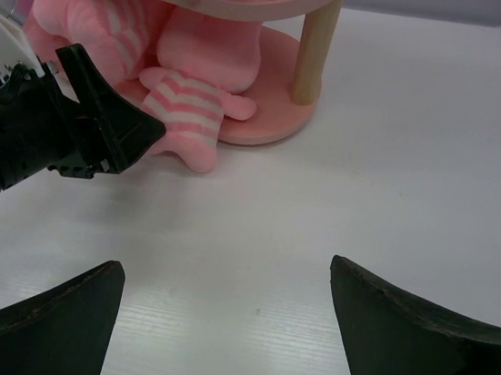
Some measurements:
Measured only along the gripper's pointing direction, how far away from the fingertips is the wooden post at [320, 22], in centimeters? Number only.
26.4
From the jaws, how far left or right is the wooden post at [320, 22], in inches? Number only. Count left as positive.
-3.2
